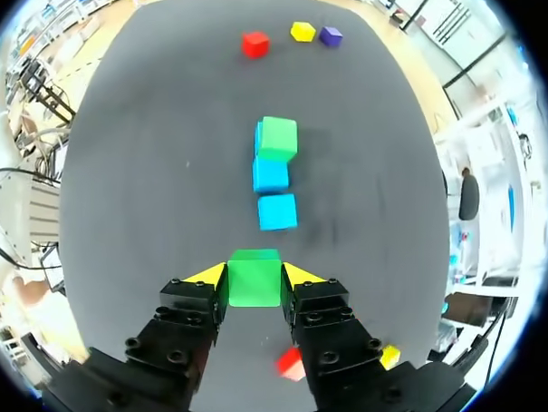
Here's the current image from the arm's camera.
> depth of point (117, 139)
(in inches) Number only.
6.8
> Which has the larger distance to the camera, point (363, 137) or point (179, 273)?
point (363, 137)
> If I drew a straight line from point (136, 246) to point (363, 137), how long would it be? (in inches) Number only.
12.6
> Tell me the distance between point (355, 207) and point (117, 139). (in inches) Number only.
12.4
> Is the gap between the camera and point (245, 130) smaller than 4.6 inches? Return a boolean.
false
> Estimate the distance from the camera to point (355, 207). (in inches) Number only.
8.7
> In this picture, how far from the camera is point (136, 246)? (in inches) Number only.
6.6
